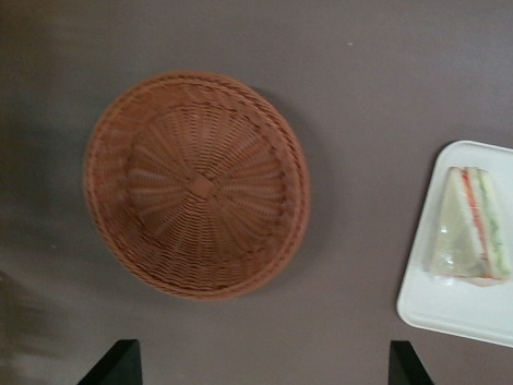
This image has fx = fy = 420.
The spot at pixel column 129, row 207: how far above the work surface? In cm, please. Around 1.5 centimeters.
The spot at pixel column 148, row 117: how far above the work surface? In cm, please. Around 1.8 centimeters.
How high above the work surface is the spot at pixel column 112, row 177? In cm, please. Around 2.8 centimeters.
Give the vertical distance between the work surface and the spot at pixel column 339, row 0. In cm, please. Around 0.0 centimeters.
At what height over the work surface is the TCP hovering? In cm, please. Around 41.4 centimeters.
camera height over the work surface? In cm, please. Around 55.6 centimeters.
